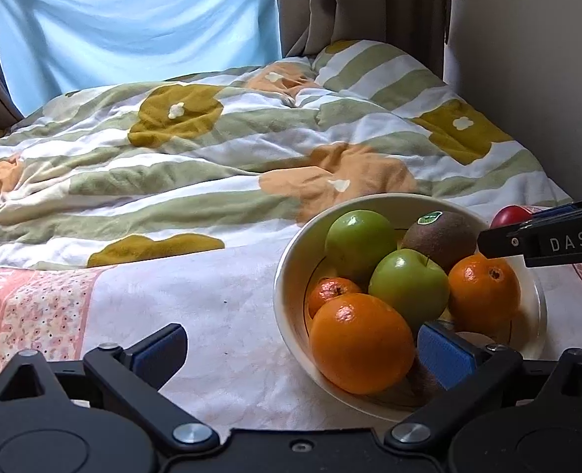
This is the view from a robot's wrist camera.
Which of the large orange @ (360,343) and the wall @ (581,47) is at the greater distance from the camera? Answer in a sentence. Answer: Looking at the large orange @ (360,343) and the wall @ (581,47), the one further back is the wall.
What's the depth to the point at (152,41)? Answer in a sentence. Answer: In camera coordinates, the point at (152,41) has a depth of 1.211m.
How far apart are the kiwi @ (444,234) and the wall @ (581,47) in real space, point to point? Answer in a sentence. Answer: Measured point to point, the kiwi @ (444,234) and the wall @ (581,47) are 0.817m apart.
How much is the distance from the cream bowl @ (291,256) to the striped flower-patterned quilt @ (209,157)? Answer in a sentence. Answer: As the crow flies, the cream bowl @ (291,256) to the striped flower-patterned quilt @ (209,157) is 0.548m.
Pick the farther one: the point at (69,18) or the kiwi @ (444,234). Answer in a sentence. Answer: Out of the point at (69,18) and the kiwi @ (444,234), the one further from the camera is the point at (69,18).
Can you tell how far the cream bowl @ (291,256) is from the camera? Answer in a sentence. Answer: Looking through the camera, the cream bowl @ (291,256) is about 0.274m away.
how far apart the point at (165,274) and the large orange @ (360,343)
Answer in a sentence. Answer: The large orange @ (360,343) lies at a distance from the point at (165,274) of about 0.198m.
